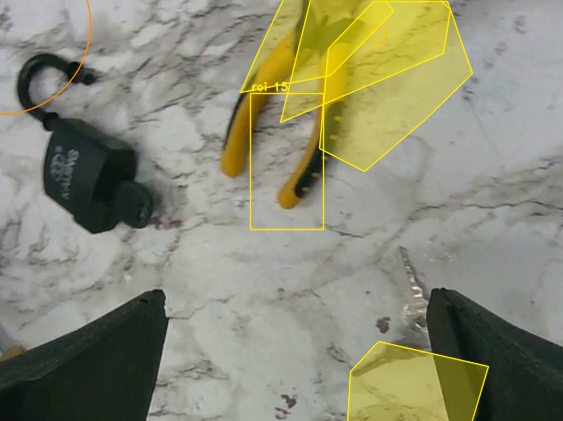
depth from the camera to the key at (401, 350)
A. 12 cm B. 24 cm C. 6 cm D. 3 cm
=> B
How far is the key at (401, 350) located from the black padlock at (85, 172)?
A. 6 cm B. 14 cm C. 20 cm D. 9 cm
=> C
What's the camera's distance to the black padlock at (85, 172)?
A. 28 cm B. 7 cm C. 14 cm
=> A
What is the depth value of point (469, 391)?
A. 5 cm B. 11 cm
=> B
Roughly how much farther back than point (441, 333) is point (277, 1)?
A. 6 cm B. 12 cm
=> B
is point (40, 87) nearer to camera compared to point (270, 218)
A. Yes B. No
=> B
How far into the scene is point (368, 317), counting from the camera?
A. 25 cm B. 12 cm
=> A
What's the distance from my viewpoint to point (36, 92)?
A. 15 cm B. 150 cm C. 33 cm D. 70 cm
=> C
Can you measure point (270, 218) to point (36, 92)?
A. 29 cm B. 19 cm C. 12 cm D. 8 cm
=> B
